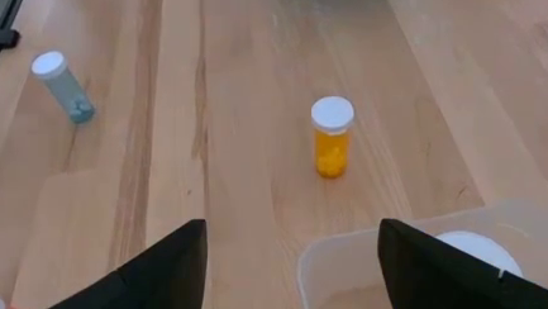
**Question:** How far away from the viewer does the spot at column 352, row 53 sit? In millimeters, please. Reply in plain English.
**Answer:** The distance from the camera to the spot at column 352, row 53 is 375 mm.

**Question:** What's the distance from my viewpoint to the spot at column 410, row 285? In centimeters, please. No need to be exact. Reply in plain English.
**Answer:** The camera sees the spot at column 410, row 285 at a depth of 9 cm.

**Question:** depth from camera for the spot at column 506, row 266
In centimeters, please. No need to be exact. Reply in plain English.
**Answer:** The spot at column 506, row 266 lies at roughly 19 cm from the camera.

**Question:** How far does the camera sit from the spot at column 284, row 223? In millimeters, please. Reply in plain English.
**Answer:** From the viewpoint of this photo, the spot at column 284, row 223 is 282 mm away.

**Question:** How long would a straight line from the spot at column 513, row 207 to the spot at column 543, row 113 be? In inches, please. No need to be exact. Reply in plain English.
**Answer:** The estimated distance from the spot at column 543, row 113 to the spot at column 513, row 207 is 4 in.

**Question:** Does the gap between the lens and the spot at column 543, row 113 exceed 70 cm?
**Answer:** No.

